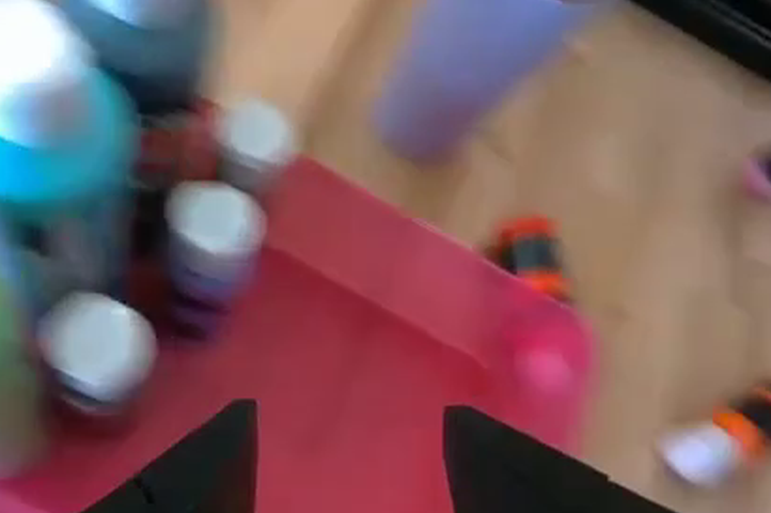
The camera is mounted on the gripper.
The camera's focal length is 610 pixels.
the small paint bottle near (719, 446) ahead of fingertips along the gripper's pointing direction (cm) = 18
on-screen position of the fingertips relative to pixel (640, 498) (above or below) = above
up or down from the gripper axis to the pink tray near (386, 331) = down
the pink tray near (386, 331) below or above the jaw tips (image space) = above
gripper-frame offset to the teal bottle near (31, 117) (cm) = 7 to the left / 5 up / 5 forward
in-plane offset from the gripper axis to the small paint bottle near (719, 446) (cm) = 21 to the right / 11 down
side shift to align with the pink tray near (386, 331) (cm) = 4 to the right
